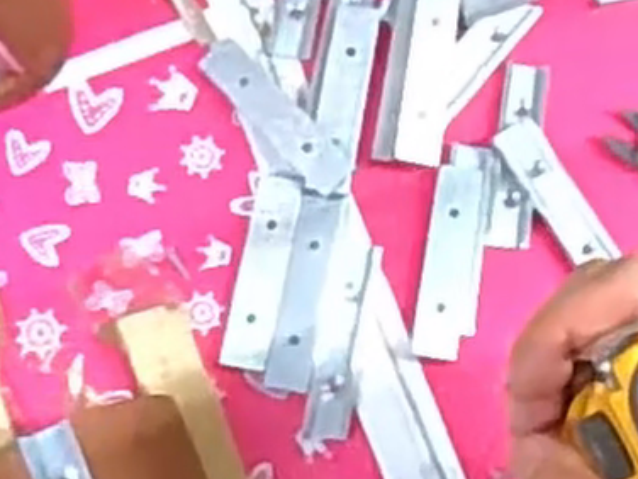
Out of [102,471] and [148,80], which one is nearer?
[102,471]

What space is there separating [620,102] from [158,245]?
0.654 ft

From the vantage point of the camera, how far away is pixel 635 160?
51.5 cm

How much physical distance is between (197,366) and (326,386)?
5.1 cm

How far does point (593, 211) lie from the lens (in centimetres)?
50.9

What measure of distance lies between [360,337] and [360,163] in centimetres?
7.0

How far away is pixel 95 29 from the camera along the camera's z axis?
0.540 m

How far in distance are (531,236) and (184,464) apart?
167mm

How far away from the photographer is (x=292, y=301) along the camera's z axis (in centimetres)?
50.6

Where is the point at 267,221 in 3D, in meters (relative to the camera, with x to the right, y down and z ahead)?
(-0.020, -0.007, 0.513)

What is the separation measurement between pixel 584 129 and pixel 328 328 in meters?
0.135

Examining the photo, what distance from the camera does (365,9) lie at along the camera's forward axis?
530mm

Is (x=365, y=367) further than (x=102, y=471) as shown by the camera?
Yes

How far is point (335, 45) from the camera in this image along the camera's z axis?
1.730 feet

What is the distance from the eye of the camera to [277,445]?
0.497 metres

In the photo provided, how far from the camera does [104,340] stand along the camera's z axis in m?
0.510

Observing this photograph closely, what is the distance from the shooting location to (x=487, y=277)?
50.5 centimetres

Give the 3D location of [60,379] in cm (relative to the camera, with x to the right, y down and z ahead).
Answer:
(-10.1, 5.6, 50.8)

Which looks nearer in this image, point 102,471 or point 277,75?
point 102,471

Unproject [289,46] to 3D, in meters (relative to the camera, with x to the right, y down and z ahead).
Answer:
(-0.012, -0.079, 0.532)

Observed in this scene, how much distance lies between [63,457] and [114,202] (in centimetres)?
13.2
